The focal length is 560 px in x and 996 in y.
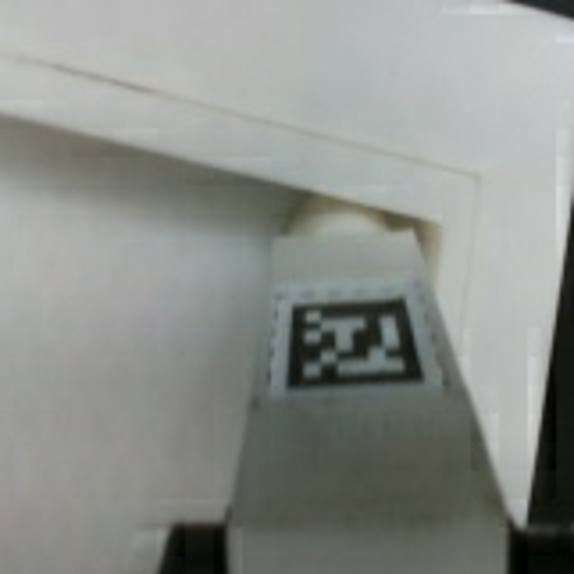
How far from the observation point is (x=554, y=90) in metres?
0.11

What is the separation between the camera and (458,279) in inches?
4.67

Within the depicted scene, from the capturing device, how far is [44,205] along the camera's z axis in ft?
0.49

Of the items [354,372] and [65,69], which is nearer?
[354,372]

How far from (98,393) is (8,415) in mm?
24

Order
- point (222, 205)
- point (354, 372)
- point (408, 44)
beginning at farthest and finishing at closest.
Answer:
point (222, 205)
point (408, 44)
point (354, 372)

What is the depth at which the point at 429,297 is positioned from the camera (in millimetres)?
89

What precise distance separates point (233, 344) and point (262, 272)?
14 mm

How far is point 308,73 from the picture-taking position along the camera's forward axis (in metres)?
0.11

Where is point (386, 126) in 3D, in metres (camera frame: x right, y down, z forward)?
(0.021, -0.019, 0.114)

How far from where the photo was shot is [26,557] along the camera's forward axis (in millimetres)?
166

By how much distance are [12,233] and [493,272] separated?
119 millimetres

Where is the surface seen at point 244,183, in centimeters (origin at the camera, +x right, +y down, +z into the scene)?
(-1.1, -1.5, 14.6)

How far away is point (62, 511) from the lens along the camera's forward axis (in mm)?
164

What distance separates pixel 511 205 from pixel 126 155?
93mm

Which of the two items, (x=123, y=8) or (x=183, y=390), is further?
(x=183, y=390)

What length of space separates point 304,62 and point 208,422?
0.07m

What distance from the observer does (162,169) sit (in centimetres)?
14.6

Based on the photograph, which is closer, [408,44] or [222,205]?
[408,44]

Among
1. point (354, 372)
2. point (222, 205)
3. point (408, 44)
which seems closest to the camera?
point (354, 372)

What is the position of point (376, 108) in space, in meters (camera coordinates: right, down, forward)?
(0.018, -0.021, 0.114)

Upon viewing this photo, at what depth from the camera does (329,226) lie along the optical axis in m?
0.12

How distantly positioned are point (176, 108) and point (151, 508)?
0.241 ft
